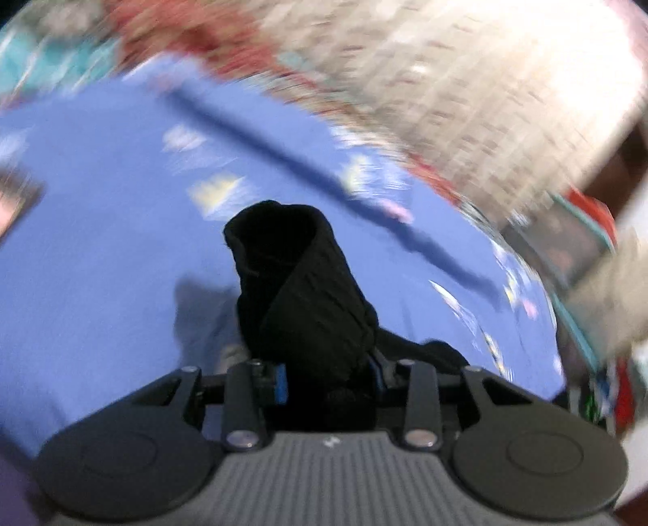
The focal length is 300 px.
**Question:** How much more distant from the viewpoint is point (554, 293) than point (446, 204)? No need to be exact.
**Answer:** 21 cm

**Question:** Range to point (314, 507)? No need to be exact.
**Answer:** 4 cm

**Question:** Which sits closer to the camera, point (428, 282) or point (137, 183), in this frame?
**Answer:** point (137, 183)

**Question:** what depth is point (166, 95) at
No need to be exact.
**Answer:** 47 cm

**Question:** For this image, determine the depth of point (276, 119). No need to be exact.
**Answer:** 57 cm

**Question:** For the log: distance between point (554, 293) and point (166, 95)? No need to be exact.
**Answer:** 140 cm

